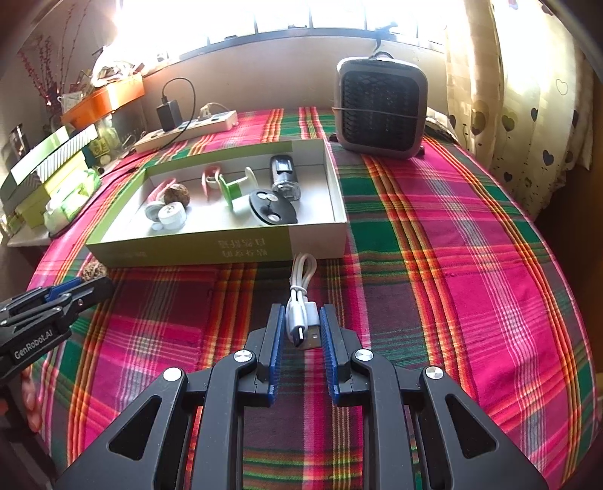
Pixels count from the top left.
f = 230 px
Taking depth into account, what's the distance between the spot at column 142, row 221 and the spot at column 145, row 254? 89 mm
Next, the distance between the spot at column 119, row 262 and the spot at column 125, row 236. 53 mm
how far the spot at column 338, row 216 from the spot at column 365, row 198 61 mm
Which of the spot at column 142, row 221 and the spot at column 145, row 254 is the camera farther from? the spot at column 142, row 221
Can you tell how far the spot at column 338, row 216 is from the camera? 176 mm
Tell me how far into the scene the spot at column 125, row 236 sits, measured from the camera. 207 mm
